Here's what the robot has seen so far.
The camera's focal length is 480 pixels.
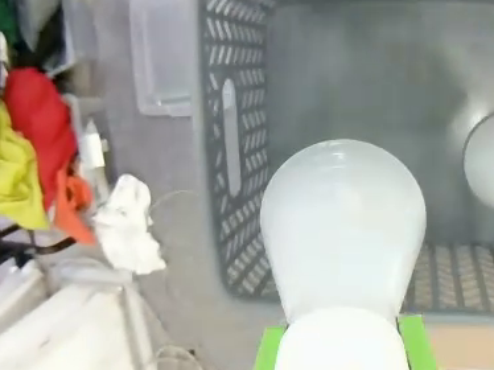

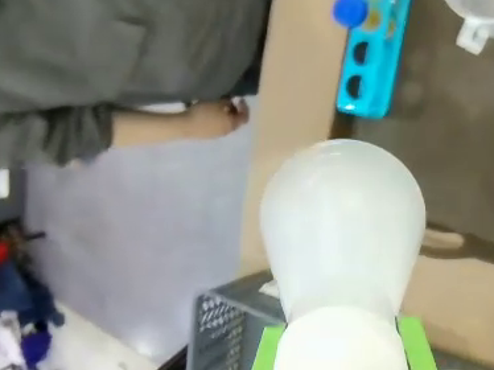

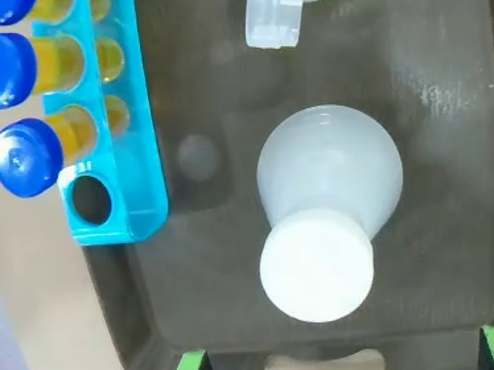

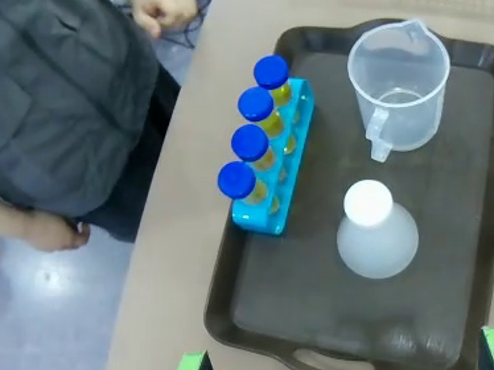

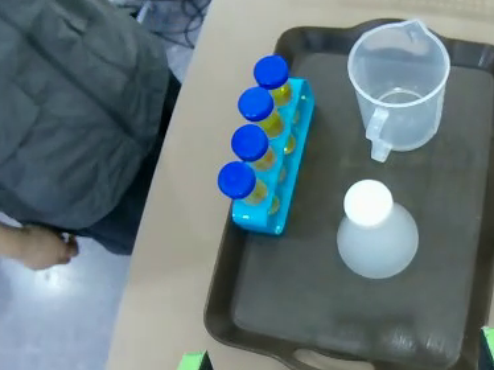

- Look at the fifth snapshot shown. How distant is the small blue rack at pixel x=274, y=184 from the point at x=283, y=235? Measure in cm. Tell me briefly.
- Best guess: 6.9 cm.
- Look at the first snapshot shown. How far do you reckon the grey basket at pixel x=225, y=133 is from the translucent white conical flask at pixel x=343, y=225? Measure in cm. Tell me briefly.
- They're about 16.7 cm apart.
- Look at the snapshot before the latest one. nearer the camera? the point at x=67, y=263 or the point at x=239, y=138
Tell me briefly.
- That's the point at x=239, y=138.
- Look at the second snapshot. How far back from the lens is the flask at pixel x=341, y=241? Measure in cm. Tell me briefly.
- About 17.2 cm from the camera.
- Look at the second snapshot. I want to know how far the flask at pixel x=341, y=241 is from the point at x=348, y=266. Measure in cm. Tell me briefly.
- ~1.6 cm
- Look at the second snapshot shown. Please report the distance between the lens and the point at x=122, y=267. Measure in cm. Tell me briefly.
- 230.9 cm or so.
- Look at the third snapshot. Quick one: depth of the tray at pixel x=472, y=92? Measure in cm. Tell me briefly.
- About 25.6 cm from the camera.
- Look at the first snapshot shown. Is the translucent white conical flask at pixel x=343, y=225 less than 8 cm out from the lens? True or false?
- False
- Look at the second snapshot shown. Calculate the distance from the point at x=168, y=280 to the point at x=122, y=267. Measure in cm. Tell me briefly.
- I'd say 32.0 cm.
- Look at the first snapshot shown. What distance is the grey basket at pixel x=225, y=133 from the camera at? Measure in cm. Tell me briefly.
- Approximately 32.9 cm.
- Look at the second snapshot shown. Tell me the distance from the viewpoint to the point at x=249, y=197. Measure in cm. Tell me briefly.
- 68.6 cm or so.
